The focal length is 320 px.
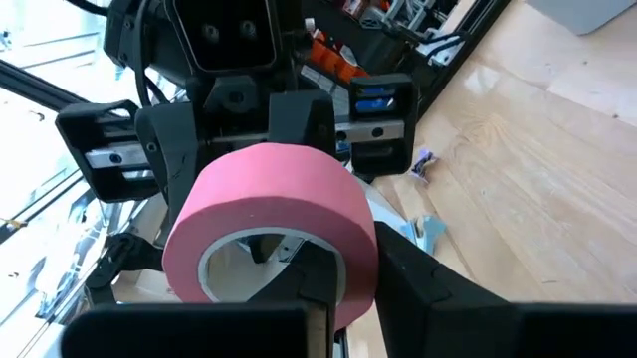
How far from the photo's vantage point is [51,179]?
3300 millimetres

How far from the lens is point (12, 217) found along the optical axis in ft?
8.649

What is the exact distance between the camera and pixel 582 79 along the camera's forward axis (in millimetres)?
321

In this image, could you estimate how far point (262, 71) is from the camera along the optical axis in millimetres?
171

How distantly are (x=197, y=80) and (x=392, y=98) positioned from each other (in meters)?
0.105

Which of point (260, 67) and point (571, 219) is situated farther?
point (571, 219)

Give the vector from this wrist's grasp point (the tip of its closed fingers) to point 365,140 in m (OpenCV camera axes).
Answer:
(0.016, -0.042, 0.079)

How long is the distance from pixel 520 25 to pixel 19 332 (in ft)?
17.300

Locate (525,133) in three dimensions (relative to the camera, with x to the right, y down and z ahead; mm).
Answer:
(229, -52, 356)

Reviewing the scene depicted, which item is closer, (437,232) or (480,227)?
(480,227)

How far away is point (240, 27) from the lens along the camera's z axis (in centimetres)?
15.6

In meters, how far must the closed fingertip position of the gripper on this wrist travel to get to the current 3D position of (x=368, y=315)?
0.401

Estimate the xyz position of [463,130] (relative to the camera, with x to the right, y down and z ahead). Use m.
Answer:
(0.206, -0.072, 0.459)

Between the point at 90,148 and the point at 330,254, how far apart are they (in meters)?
0.159

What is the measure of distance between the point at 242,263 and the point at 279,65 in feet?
0.361

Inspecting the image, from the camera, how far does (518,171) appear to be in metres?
0.343

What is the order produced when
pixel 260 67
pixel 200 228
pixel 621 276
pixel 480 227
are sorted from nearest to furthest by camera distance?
pixel 200 228 → pixel 260 67 → pixel 621 276 → pixel 480 227

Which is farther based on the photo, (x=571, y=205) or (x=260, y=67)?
(x=571, y=205)

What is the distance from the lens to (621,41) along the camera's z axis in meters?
0.303

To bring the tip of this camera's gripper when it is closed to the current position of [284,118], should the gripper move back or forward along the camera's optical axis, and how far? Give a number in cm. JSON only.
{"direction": "forward", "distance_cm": 3.8}

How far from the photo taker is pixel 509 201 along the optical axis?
335mm

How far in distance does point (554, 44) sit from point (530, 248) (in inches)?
9.99

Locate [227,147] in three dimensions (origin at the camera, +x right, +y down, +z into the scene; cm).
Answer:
(-4.9, -1.8, 17.1)

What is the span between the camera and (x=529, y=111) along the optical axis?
0.365 meters

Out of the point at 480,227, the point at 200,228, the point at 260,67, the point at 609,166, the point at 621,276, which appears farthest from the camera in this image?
the point at 480,227

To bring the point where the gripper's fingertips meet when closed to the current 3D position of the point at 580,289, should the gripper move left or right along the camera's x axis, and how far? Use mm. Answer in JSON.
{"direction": "right", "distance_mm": 188}

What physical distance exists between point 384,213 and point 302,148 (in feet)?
1.218
